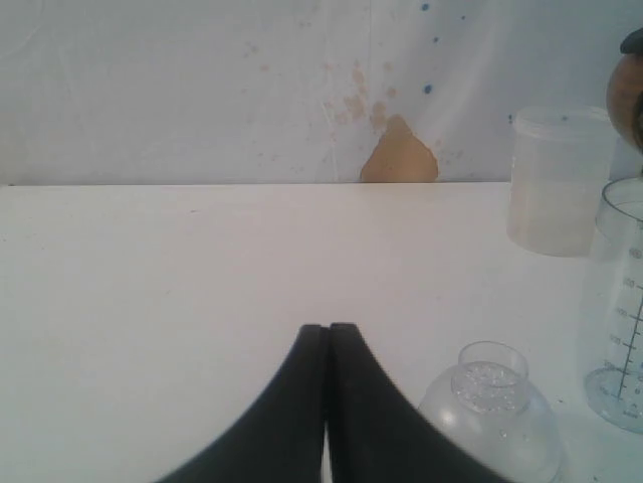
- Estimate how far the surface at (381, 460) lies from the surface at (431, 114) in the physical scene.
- 635 mm
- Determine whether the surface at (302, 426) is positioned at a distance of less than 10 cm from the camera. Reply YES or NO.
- YES
